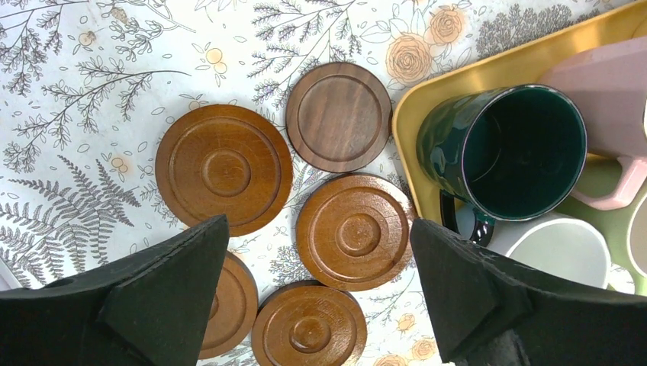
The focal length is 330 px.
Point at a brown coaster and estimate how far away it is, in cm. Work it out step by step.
Pixel: (338, 110)
Endpoints: (339, 62), (339, 171)
Apparent span = 171 - 62 = 109 px
Physical span ~ 8.9 cm
Depth = focal length * physical span / apparent span = 330 * 8.9 / 109 = 26.9 cm
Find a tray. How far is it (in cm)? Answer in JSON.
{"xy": [619, 26], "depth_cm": 28.3}
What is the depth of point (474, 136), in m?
0.27
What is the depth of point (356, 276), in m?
0.30
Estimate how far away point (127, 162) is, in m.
0.27
